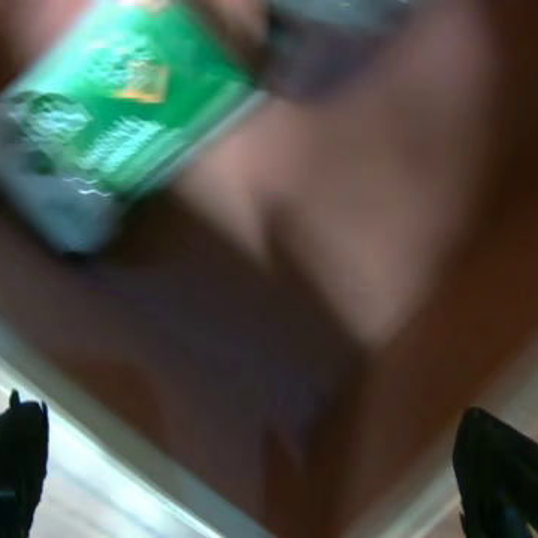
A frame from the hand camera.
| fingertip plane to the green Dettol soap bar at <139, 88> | 9.9 centimeters |
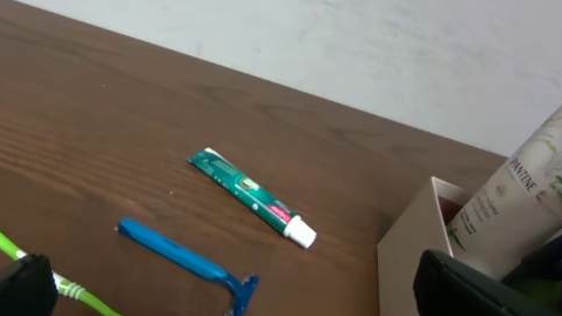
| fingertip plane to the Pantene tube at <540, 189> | 12.7 centimeters |
